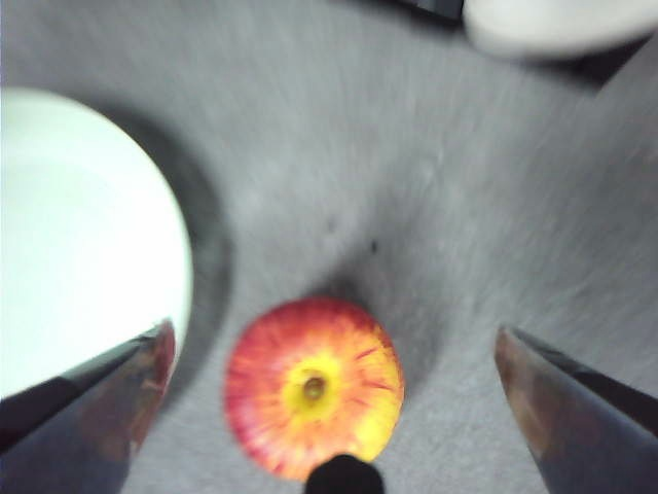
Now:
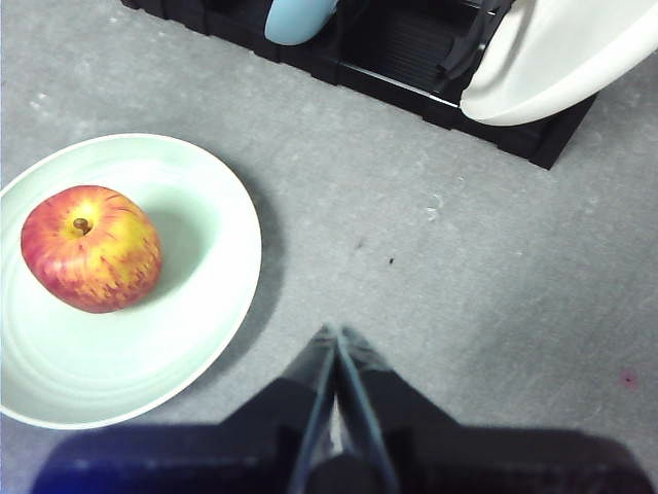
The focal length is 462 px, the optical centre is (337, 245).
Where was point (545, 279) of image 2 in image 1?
[583, 261]
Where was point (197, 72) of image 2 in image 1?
out of view
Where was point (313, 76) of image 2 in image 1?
out of view
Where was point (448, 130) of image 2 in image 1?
[447, 48]
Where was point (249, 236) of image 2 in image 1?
[175, 234]
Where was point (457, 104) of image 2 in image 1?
[459, 6]
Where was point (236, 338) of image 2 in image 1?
[178, 367]
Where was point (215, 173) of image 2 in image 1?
[117, 143]
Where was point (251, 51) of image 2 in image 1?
out of view
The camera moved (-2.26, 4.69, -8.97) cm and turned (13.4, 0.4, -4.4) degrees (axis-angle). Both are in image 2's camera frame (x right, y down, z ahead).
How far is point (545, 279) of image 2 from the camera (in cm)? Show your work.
Same point in image 1: (583, 261)
Lens distortion: small
With the camera's turn undone = (583, 261) rotated by (-13.4, -0.4, 4.4) degrees = (583, 392)
Shift in y = 392 - 279 = 113 px
Pixels from centre = 392 - 245 = 147 px
Depth = (focal length × move down - pixels from centre × move ahead) / shift = (462 × 4.69 - 147 × (-8.97)) / 113 = (2166.78 - (-1318.59)) / 113 = 3485.37 / 113 = 30.8 cm
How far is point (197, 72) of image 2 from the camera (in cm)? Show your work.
Same point in image 1: out of view, so can't triangulate
Depth ≈ 39.3 cm
